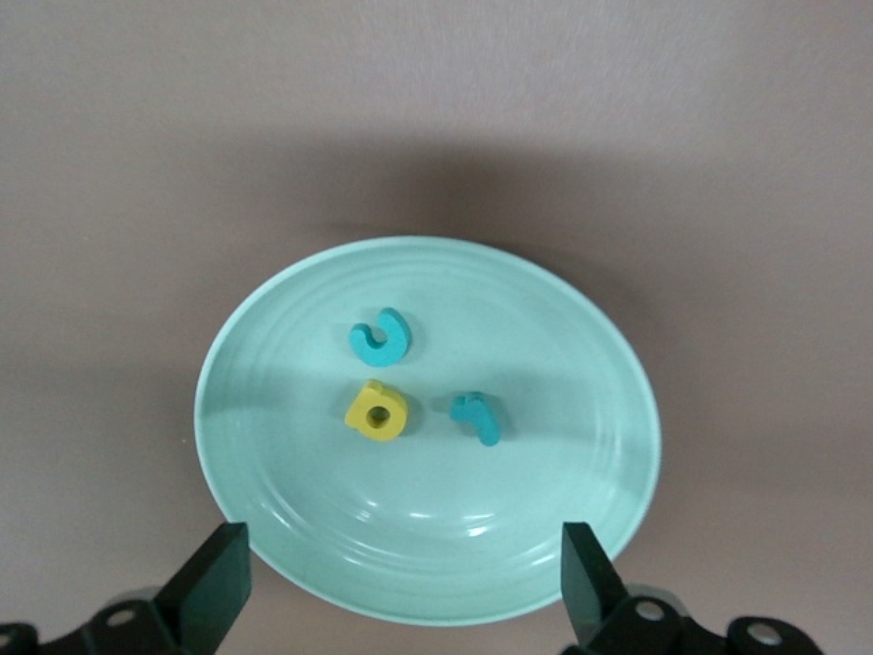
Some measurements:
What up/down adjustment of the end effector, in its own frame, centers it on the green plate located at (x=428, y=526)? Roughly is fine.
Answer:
down 4 cm
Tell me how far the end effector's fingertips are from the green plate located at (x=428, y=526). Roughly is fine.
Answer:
11 cm
